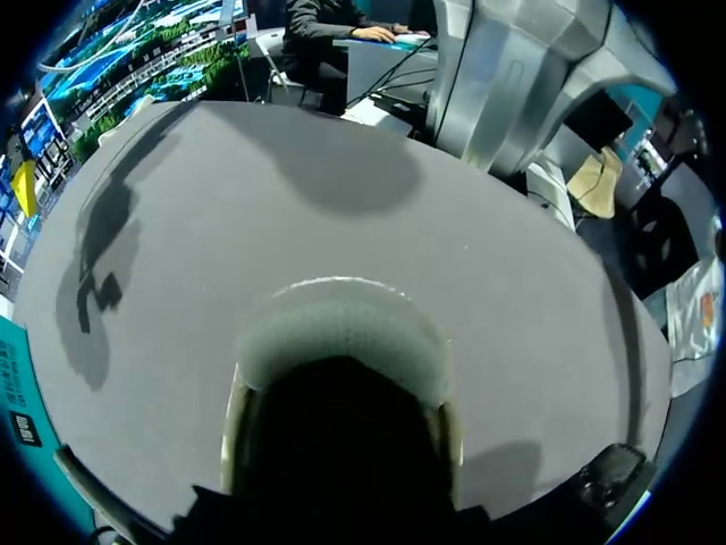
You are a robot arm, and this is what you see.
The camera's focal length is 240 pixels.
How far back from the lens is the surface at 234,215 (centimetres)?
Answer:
18.7 cm.
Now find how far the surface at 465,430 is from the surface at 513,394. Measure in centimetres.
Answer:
4.8 cm.
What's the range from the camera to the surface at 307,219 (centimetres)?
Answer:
18.8 cm.
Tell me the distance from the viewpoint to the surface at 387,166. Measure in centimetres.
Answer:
22.1 cm.
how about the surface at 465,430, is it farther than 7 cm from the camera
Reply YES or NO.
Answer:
YES.
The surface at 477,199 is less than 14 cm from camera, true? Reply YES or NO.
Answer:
NO.
